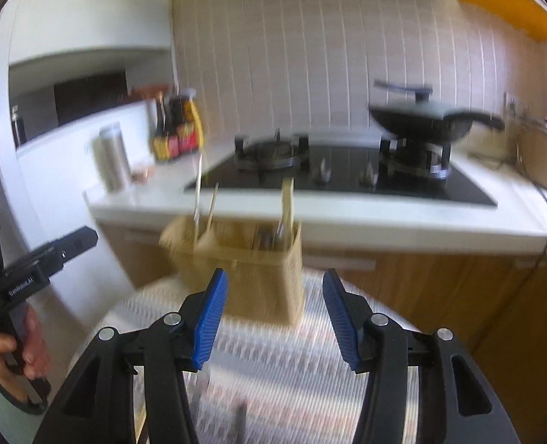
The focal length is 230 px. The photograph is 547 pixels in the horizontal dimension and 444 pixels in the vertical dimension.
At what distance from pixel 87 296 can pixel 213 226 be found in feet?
1.928

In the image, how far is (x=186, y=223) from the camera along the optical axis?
1.104ft

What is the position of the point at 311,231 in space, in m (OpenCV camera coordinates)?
(0.061, 0.016, 0.373)

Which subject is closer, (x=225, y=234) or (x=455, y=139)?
(x=225, y=234)

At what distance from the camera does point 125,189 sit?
588 mm

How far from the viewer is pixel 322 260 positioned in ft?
1.335

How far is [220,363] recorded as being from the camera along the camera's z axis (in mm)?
273

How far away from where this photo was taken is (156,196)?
517 mm

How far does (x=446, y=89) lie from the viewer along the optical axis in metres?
0.585

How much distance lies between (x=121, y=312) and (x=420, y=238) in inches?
22.06

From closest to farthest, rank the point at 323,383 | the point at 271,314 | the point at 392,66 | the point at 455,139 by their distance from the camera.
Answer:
the point at 323,383
the point at 271,314
the point at 455,139
the point at 392,66

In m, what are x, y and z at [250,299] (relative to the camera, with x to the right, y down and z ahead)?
(-0.030, 0.103, 0.294)

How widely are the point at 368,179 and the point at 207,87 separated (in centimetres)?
80.1

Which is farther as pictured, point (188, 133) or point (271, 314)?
point (188, 133)

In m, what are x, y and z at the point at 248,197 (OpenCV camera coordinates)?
(-0.048, -0.047, 0.446)

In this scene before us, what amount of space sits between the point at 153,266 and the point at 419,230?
650 mm

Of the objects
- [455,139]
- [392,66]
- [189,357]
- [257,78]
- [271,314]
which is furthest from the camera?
[257,78]

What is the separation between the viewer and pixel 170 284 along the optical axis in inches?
16.34

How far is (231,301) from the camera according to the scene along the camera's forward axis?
309 millimetres

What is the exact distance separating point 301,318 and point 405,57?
0.905 m

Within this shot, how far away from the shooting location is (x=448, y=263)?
0.348 m

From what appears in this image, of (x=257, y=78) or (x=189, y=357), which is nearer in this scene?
(x=189, y=357)

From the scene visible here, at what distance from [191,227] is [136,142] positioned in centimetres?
60.8
